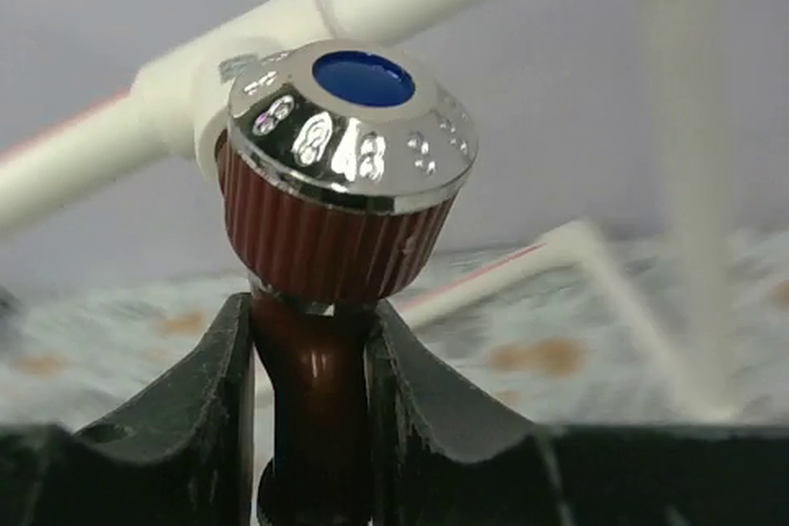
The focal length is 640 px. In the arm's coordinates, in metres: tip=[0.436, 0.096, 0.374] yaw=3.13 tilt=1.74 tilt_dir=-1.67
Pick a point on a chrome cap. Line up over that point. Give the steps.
Chrome cap: pixel (350, 154)
Where the gripper would land: below the image
Gap right in the image ≈ 0.029 m
Gap up in the image ≈ -0.021 m, after correcting for the viewing angle (in raw pixels, the point is above the landing spot)
Image right, in the arm's axes = (cos(yaw), sin(yaw)) = (cos(3.13), sin(3.13)) = (-1.000, 0.012)
Image up, in the arm's axes = (-sin(yaw), cos(yaw)) = (-0.012, -1.000)
Move = gap right · image right + gap up · image up = 0.029 · (-1.000, 0.012) + (-0.021) · (-0.012, -1.000) = (-0.029, 0.021) m
Goal = tip + move = (0.436, 0.096) + (-0.029, 0.021) = (0.407, 0.117) m
Length of the move = √((-0.029)² + 0.021²) = 0.036 m
Lined up to begin with (within 0.02 m)? 0.036 ≥ 0.02, so no
